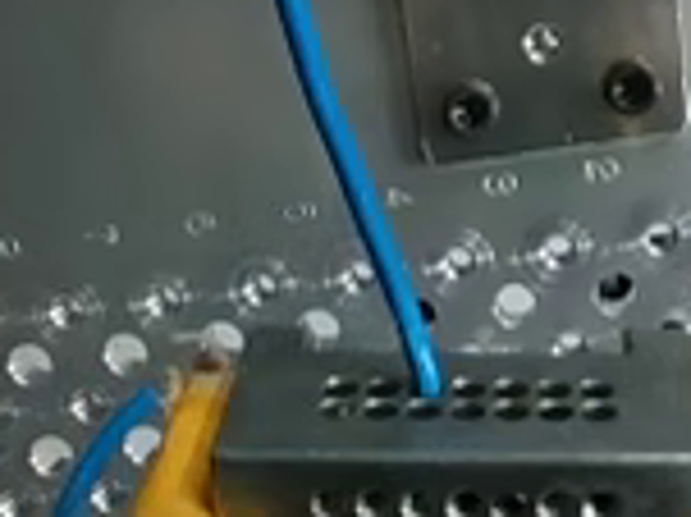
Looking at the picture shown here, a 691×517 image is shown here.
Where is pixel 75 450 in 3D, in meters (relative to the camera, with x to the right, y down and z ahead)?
(-0.056, 0.041, 0.294)

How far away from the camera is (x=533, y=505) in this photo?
11.5 centimetres

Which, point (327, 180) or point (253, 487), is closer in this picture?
point (253, 487)

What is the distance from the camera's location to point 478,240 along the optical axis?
290mm

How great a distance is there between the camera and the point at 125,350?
0.289m

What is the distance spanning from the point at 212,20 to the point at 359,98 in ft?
0.105

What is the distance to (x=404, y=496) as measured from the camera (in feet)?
0.382

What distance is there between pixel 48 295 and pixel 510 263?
0.314 ft

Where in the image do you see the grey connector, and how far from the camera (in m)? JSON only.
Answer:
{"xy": [459, 441], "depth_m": 0.117}

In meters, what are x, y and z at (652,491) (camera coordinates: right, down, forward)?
(0.026, 0.020, 0.114)

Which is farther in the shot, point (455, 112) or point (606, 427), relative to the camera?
point (455, 112)

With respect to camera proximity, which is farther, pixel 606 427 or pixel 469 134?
pixel 469 134

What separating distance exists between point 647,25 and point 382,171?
0.196 feet

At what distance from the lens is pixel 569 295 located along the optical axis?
0.292m

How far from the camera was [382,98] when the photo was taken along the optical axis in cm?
28.0

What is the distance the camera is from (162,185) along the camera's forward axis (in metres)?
0.283

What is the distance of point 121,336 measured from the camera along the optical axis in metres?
0.288
